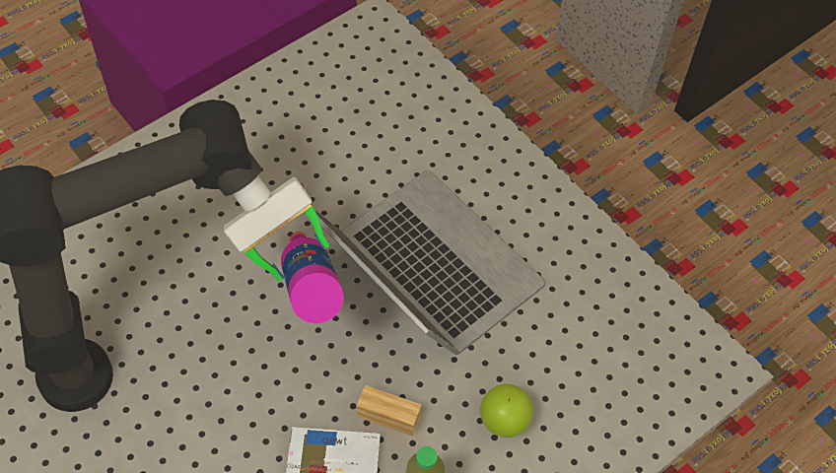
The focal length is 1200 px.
Input: i need the depth for the block at pixel x=388, y=410
[m]
Output: Close to 1.90m.
Input: Give me the range from the camera to the laptop at pixel x=439, y=262. [m]
Output: Approximately 2.08m.
Input: Distance to the spot at pixel x=533, y=294 exceeds distance to the spot at pixel x=228, y=146 by how much (m)?
Output: Roughly 0.33m farther from the camera.
